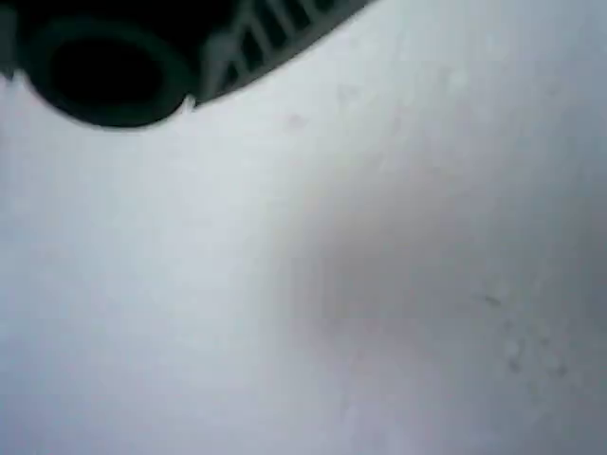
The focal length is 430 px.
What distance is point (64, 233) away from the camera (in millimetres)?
197

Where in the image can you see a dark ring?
[95, 66]
